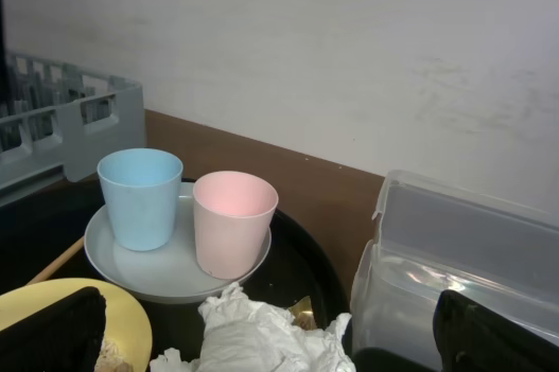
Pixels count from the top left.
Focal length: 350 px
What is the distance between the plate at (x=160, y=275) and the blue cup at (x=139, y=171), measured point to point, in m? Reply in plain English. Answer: I'd say 0.107 metres.
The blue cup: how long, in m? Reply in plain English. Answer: About 0.103 metres, I think.
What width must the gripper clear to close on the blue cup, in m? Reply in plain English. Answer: Around 0.063 metres across.
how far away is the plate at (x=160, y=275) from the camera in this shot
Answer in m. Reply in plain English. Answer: Depth: 0.327 metres.
